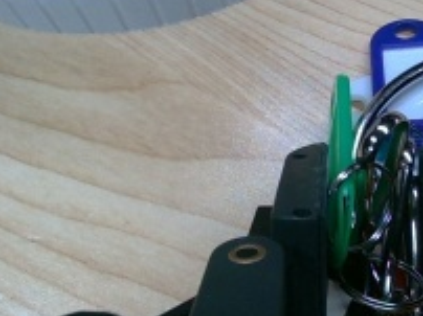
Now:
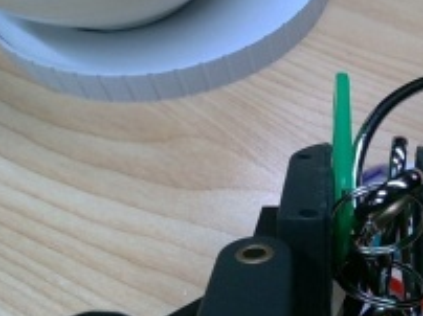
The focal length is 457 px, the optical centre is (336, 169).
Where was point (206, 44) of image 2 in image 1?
out of view
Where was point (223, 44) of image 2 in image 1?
out of view
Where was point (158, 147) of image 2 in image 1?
[125, 98]
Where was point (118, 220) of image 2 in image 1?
[70, 205]
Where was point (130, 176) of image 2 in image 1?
[87, 140]
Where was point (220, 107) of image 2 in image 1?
[212, 41]
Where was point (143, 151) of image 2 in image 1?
[104, 104]
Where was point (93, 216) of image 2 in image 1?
[34, 198]
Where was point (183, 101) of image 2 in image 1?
[159, 33]
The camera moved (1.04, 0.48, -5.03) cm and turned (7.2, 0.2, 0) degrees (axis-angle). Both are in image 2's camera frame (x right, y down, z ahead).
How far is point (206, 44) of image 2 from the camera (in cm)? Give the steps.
In image 1: out of view, so can't triangulate
Estimated depth ≈ 19.0 cm
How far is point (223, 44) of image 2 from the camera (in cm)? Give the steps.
In image 1: out of view, so can't triangulate
Estimated depth ≈ 19.0 cm
